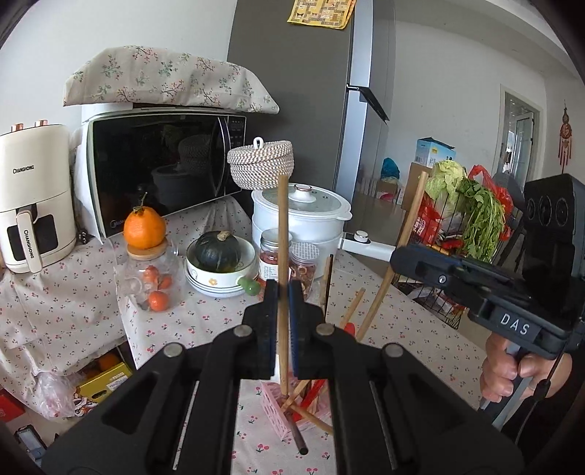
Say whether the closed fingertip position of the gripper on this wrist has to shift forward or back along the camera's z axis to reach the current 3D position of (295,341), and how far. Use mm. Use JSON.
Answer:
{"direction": "back", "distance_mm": 57}

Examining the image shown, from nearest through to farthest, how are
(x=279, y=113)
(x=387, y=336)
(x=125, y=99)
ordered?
(x=125, y=99) < (x=387, y=336) < (x=279, y=113)

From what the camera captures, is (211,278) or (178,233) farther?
(178,233)

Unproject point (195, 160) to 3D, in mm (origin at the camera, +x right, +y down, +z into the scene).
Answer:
(-222, -176, 526)

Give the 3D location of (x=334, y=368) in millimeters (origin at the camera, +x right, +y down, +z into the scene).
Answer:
(16, 42, 58)

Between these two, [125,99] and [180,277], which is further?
[180,277]

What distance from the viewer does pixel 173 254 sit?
0.413m

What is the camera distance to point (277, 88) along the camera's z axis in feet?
2.308

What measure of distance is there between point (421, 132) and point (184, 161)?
8.997 feet

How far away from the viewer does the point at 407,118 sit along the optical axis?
2.219 m

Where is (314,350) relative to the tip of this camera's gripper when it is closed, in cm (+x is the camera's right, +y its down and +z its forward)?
(1.2, 0.8, -6.0)

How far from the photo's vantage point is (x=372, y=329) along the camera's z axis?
40.2 centimetres

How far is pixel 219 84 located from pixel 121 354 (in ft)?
2.477

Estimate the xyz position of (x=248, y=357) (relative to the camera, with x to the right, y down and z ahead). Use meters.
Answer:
(-0.012, 0.044, 0.069)

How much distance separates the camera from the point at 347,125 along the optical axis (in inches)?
25.04

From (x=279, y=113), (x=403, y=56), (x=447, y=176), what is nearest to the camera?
(x=447, y=176)

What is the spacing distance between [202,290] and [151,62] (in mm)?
474

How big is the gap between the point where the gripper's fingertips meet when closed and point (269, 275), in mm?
293

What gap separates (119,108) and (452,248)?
84.5cm

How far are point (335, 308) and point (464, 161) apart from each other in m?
2.715

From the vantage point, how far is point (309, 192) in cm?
51.9

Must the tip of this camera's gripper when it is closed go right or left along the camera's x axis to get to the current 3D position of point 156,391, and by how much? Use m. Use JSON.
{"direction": "left", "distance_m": 0.035}

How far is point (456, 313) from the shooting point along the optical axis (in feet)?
1.629

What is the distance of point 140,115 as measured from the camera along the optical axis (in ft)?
1.115

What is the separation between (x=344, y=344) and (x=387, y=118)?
136.6 cm

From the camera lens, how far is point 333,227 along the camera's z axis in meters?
0.468

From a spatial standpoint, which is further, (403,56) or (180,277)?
(403,56)
